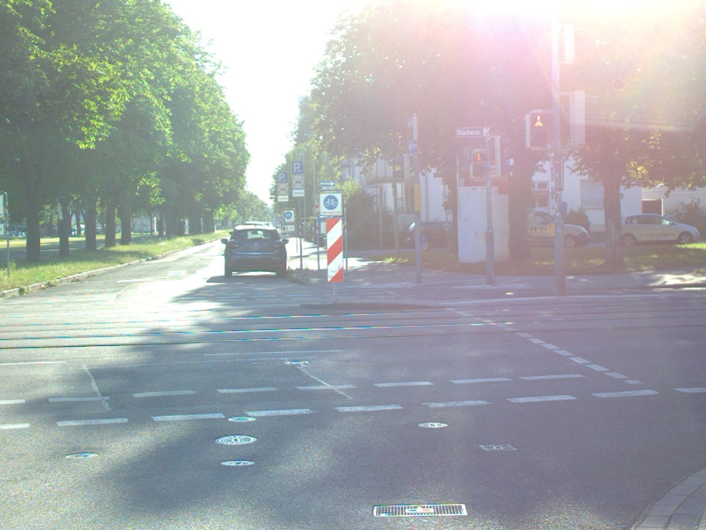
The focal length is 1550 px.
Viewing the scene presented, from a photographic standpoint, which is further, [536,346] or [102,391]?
[536,346]

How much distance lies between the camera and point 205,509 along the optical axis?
8.35 m

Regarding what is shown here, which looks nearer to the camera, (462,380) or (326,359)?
(462,380)

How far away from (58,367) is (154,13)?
3446 centimetres

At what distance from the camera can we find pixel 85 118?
190 feet

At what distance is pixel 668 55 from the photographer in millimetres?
31640

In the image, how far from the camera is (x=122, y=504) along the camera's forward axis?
8.45m

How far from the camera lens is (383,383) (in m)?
13.9

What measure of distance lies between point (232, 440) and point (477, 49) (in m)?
27.7

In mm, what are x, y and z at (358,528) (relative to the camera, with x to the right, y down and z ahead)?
(28, 1322, 7856)

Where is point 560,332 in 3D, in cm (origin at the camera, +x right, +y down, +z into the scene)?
(246, 79, 1837)

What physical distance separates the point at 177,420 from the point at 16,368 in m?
4.37

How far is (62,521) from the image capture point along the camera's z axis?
8.02 m

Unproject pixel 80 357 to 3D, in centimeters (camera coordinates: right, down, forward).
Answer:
(-288, 97, 1635)

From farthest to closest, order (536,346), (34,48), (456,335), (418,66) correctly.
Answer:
(418,66) → (34,48) → (456,335) → (536,346)

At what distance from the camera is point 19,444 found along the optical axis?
1062 cm

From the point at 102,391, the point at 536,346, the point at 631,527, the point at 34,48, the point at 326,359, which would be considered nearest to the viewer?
the point at 631,527

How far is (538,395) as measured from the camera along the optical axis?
12.7 metres

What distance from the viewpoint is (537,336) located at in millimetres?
17815

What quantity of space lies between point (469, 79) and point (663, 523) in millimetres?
29666

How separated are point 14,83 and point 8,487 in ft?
97.7

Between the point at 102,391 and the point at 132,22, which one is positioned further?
the point at 132,22

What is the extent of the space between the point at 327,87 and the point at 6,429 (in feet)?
147
